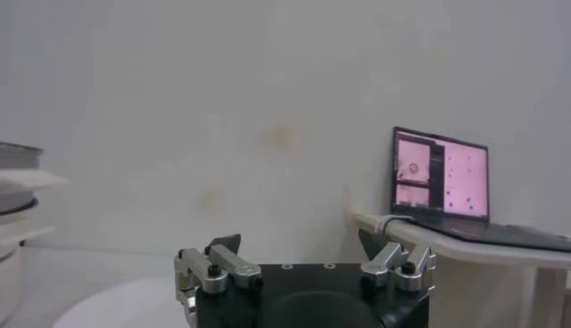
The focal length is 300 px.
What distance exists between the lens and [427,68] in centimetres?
90.8

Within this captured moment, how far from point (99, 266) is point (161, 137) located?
0.996ft

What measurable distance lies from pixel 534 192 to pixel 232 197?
105.4cm

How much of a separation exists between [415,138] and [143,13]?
31.62 inches

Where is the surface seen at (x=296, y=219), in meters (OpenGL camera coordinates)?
(0.024, -0.134, -0.788)

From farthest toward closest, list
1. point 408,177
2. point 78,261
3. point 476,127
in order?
point 476,127 > point 408,177 > point 78,261

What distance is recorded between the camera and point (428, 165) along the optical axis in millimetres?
875

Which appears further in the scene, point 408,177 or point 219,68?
point 408,177

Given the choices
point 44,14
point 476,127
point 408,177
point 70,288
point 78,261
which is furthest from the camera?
point 476,127

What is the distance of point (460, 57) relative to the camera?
3.093 feet

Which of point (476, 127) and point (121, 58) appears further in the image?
point (476, 127)

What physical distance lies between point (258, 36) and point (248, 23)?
39mm

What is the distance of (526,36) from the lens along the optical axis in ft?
3.351

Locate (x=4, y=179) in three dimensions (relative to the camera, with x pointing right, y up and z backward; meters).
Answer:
(-0.287, -0.010, -0.296)

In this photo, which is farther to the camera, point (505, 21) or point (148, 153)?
point (505, 21)

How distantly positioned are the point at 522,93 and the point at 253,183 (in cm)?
99.0

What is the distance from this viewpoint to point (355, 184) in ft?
2.744

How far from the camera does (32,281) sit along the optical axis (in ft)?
1.565

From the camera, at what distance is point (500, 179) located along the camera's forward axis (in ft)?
3.232

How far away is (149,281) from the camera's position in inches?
19.04

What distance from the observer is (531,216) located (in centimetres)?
102.2

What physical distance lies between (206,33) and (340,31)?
36.8 centimetres

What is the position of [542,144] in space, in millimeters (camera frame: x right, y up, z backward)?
(914, 88, -1041)
